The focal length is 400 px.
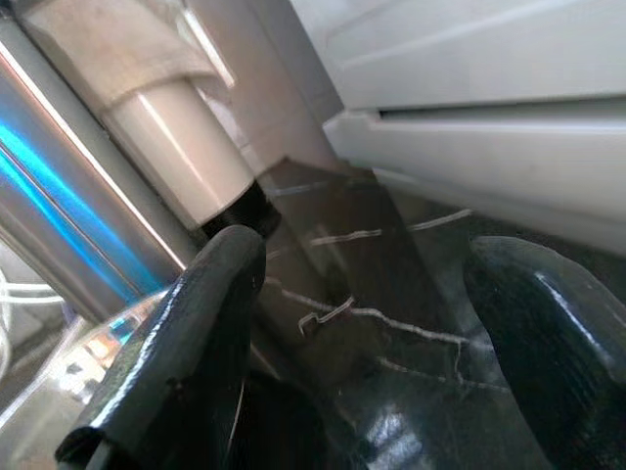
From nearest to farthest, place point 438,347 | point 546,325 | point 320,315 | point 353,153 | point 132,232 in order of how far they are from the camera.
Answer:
point 546,325
point 438,347
point 320,315
point 132,232
point 353,153

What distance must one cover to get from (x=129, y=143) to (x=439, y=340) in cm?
27.5

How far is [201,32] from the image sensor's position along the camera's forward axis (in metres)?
0.413

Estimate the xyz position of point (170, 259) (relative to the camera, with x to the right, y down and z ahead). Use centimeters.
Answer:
(-11.2, 2.4, 31.4)

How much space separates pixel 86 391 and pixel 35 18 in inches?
9.77

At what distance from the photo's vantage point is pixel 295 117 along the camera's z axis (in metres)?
0.615

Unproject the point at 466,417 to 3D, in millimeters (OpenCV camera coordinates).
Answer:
(57, 68, 141)

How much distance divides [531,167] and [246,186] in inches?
11.54

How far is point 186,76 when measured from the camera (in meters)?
0.406

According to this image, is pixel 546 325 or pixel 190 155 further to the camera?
pixel 190 155

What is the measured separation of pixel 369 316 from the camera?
21.0 centimetres

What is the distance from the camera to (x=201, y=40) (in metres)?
0.406

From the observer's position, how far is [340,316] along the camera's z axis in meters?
0.222

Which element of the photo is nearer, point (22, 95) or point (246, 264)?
point (246, 264)

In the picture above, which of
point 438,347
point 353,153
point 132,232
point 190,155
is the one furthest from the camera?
point 353,153

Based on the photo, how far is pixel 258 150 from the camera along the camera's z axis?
57.9 centimetres

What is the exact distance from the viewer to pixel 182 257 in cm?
32.1

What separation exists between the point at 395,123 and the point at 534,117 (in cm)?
15.2

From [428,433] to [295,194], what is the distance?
32.9 centimetres

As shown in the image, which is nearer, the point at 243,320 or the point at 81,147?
the point at 243,320

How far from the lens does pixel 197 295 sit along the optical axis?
0.217ft

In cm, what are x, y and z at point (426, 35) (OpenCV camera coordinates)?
(8.3, -13.7, 27.1)

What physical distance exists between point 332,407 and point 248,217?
285 mm
